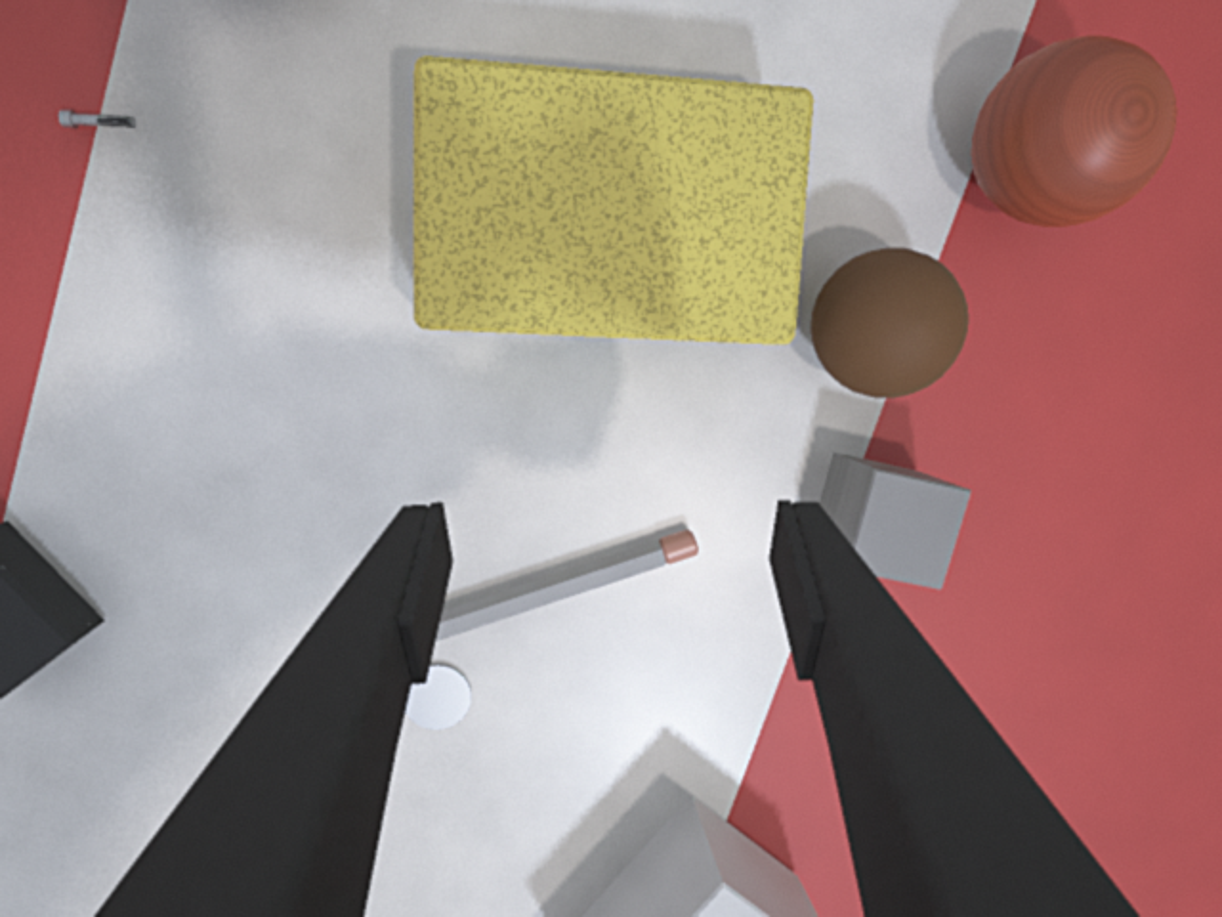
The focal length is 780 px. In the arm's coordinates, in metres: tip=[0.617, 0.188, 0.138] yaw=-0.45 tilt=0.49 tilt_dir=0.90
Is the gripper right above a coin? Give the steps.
Coin: pixel (440, 698)
Spot straight below the gripper: (575, 452)
Gap right in the picture ≈ -0.044 m
Gap up in the picture ≈ -0.078 m
Picture right, in the arm's axes = (cos(yaw), sin(yaw)) = (cos(-0.45), sin(-0.45)) = (0.900, -0.435)
Picture up, in the arm's axes = (-sin(yaw), cos(yaw)) = (0.435, 0.900)
Move = gap right × picture right + gap up × picture up = -0.044 × (0.900, -0.435) + (-0.078) × (0.435, 0.900) = (-0.074, -0.051) m
Goal = tip + move = (0.617, 0.188) + (-0.074, -0.051) = (0.543, 0.137) m
Distance to move = √((-0.074)² + (-0.051)²) = 0.090 m
Lined up (within 0.02 m)? 0.090 ≥ 0.02, so no
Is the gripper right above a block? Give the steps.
Block: pixel (896, 518)
Spot straight below the gripper: (575, 452)
Gap right in the picture ≈ 0.091 m
Gap up in the picture ≈ -0.017 m
Picture right, in the arm's axes = (cos(yaw), sin(yaw)) = (cos(-0.45), sin(-0.45)) = (0.900, -0.435)
Picture up, in the arm's axes = (-sin(yaw), cos(yaw)) = (0.435, 0.900)
Move = gap right × picture right + gap up × picture up = 0.091 × (0.900, -0.435) + (-0.017) × (0.435, 0.900) = (0.075, -0.055) m
Goal = tip + move = (0.617, 0.188) + (0.075, -0.055) = (0.692, 0.133) m
Distance to move = √(0.075² + (-0.055)²) = 0.093 m
Lined up (within 0.02 m)? 0.093 ≥ 0.02, so no
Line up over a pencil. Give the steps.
Pencil: pixel (568, 583)
Spot straight below the gripper: (575, 452)
Gap right in the picture ≈ -0.004 m
Gap up in the picture ≈ -0.040 m
Picture right, in the arm's axes = (cos(yaw), sin(yaw)) = (cos(-0.45), sin(-0.45)) = (0.900, -0.435)
Picture up, in the arm's axes = (-sin(yaw), cos(yaw)) = (0.435, 0.900)
Move = gap right × picture right + gap up × picture up = -0.004 × (0.900, -0.435) + (-0.040) × (0.435, 0.900) = (-0.021, -0.034) m
Goal = tip + move = (0.617, 0.188) + (-0.021, -0.034) = (0.596, 0.154) m
Distance to move = √((-0.021)² + (-0.034)²) = 0.040 m
Lined up already (within 0.02 m)? 0.040 ≥ 0.02, so no
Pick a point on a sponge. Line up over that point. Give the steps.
Sponge: pixel (608, 203)
Spot straight below the gripper: (575, 452)
Gap right in the picture ≈ 0.007 m
Gap up in the picture ≈ 0.069 m
Picture right, in the arm's axes = (cos(yaw), sin(yaw)) = (cos(-0.45), sin(-0.45)) = (0.900, -0.435)
Picture up, in the arm's axes = (-sin(yaw), cos(yaw)) = (0.435, 0.900)
Move = gap right × picture right + gap up × picture up = 0.007 × (0.900, -0.435) + 0.069 × (0.435, 0.900) = (0.036, 0.059) m
Goal = tip + move = (0.617, 0.188) + (0.036, 0.059) = (0.653, 0.247) m
Distance to move = √(0.036² + 0.059²) = 0.069 m
Lined up already (within 0.02 m)? 0.069 ≥ 0.02, so no
